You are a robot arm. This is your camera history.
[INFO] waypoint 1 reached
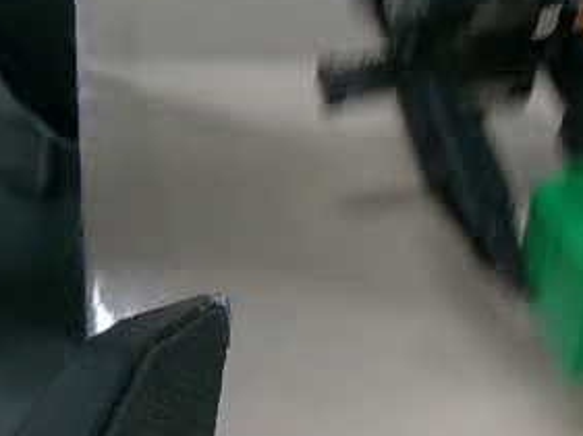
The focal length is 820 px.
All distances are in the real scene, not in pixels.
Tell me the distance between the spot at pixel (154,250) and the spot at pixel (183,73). 0.097 m
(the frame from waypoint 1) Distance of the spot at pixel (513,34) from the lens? 0.244 m
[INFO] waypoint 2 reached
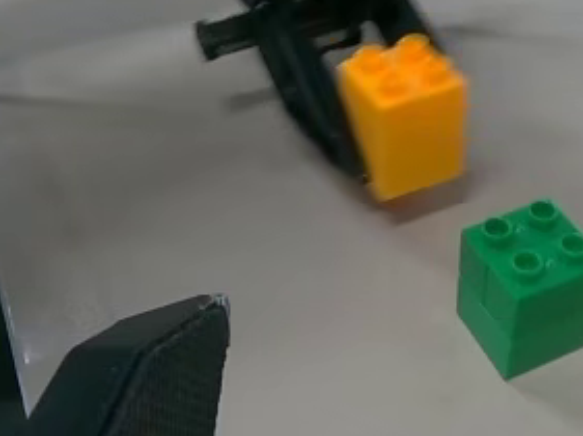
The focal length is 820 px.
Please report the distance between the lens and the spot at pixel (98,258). 0.286 m
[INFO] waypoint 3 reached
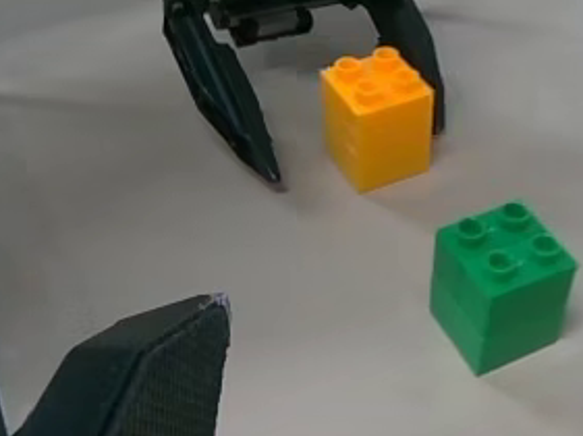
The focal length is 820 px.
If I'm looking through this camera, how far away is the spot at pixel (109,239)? 0.292 m
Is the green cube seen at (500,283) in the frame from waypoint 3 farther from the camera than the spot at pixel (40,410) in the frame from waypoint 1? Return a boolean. true
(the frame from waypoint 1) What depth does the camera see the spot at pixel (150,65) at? 0.349 m
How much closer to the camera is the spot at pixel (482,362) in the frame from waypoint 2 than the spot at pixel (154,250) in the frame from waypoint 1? 0.041 m
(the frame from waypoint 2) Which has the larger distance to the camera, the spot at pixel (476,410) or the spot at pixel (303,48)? the spot at pixel (303,48)
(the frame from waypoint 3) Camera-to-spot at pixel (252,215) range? 0.295 m
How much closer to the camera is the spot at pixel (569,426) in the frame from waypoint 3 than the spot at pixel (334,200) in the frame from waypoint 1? 0.064 m
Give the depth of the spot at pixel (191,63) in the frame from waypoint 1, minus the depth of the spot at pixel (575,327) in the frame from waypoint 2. 0.123 m
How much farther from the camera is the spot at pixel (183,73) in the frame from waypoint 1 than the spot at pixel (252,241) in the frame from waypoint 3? 0.060 m
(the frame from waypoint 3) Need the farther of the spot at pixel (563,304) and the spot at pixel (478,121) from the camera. the spot at pixel (478,121)
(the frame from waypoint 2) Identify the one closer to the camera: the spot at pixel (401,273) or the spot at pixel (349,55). the spot at pixel (401,273)
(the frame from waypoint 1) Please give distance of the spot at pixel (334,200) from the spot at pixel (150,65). 0.110 m
